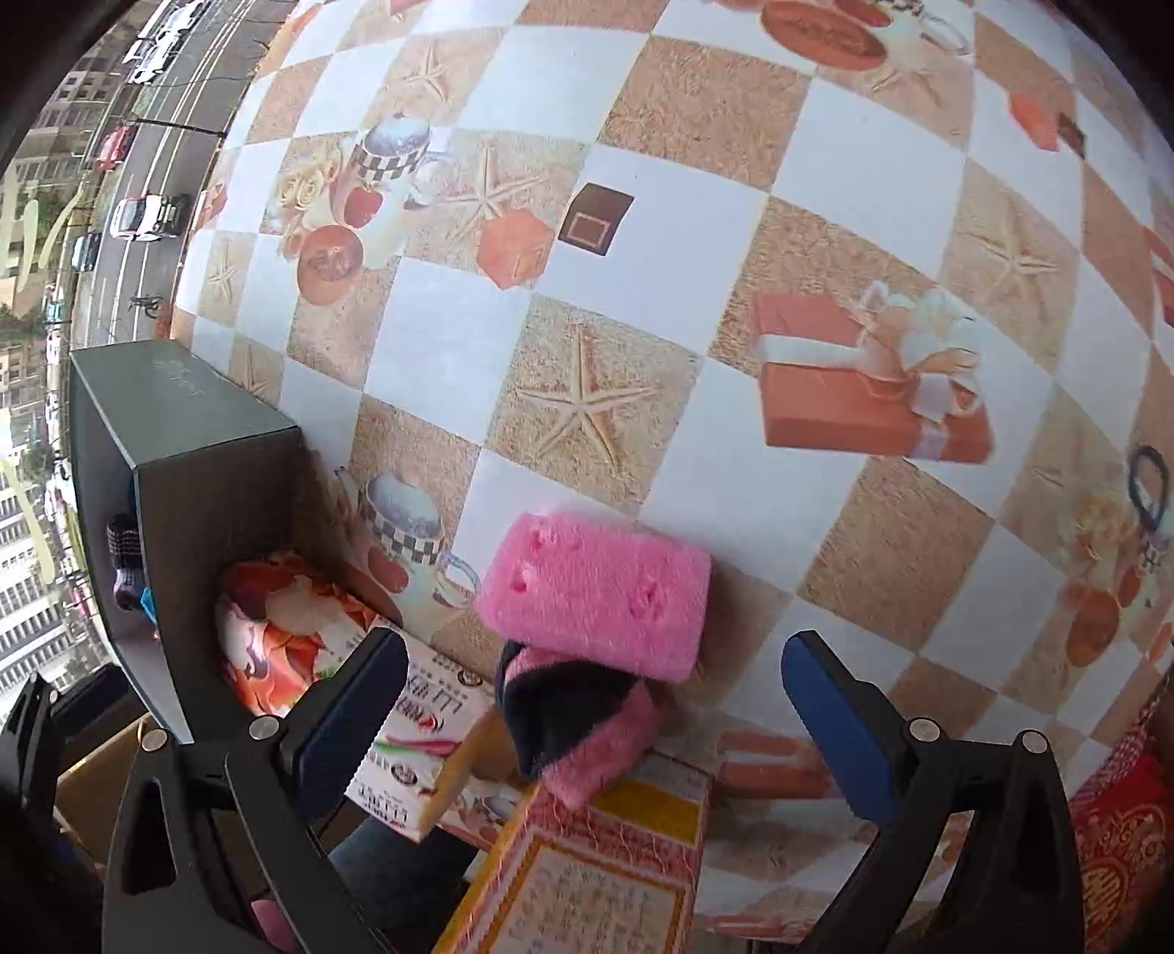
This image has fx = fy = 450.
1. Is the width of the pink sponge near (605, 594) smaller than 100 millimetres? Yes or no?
yes
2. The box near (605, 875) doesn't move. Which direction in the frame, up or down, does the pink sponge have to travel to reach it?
down
